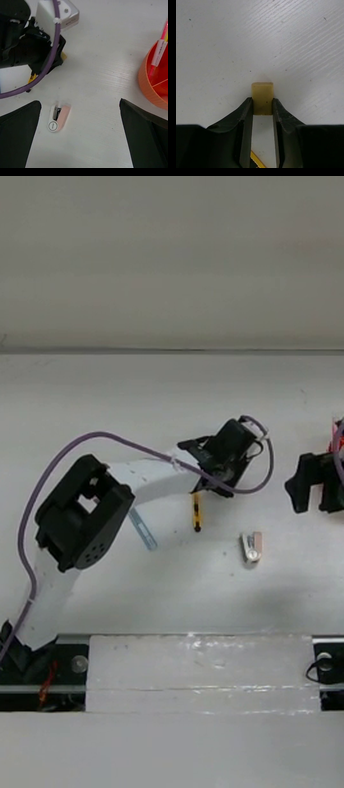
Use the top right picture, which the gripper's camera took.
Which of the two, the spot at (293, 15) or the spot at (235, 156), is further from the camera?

the spot at (293, 15)

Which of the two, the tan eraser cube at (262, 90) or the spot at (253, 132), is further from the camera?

the spot at (253, 132)

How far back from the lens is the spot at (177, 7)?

about 0.138 m

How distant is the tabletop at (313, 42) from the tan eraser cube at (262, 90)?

about 0.069 m

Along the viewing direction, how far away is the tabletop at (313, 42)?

about 0.131 m

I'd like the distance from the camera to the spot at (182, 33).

about 0.143 m

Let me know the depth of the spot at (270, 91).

about 0.136 m

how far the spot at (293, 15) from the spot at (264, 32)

about 0.032 m

